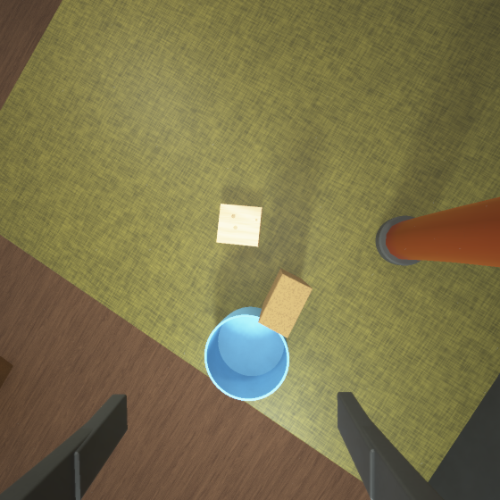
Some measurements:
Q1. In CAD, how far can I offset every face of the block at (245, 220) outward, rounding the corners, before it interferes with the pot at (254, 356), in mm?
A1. 116

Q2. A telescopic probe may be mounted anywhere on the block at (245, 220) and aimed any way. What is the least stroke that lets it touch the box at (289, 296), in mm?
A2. 60

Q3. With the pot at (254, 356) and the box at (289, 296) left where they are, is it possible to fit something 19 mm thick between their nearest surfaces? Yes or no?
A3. No

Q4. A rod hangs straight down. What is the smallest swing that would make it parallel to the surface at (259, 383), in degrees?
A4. 2

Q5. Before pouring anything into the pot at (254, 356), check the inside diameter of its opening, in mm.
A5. 133

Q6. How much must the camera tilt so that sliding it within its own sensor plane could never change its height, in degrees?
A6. 6

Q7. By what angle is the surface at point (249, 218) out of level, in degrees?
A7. 0

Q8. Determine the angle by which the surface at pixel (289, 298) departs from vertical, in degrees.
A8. 90

